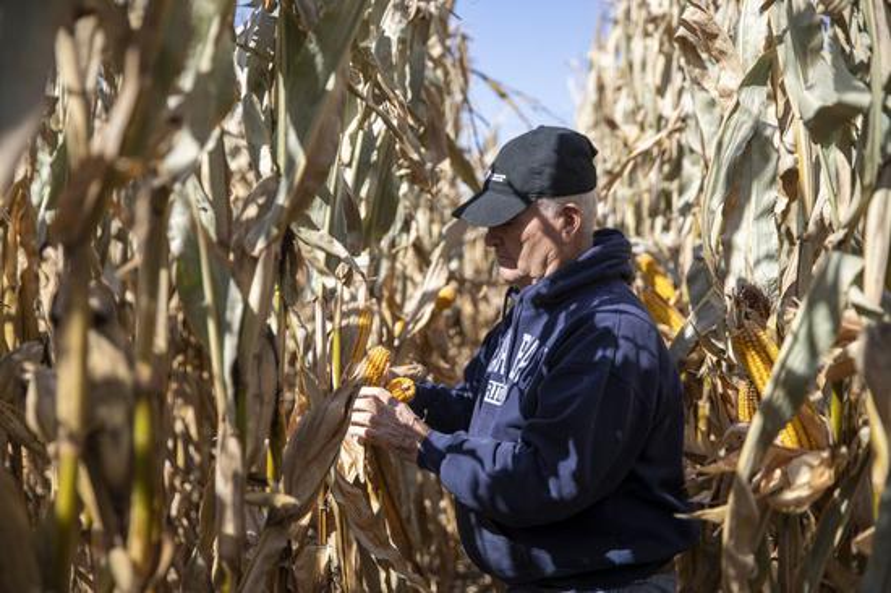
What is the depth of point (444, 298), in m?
3.69
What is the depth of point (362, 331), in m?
2.63
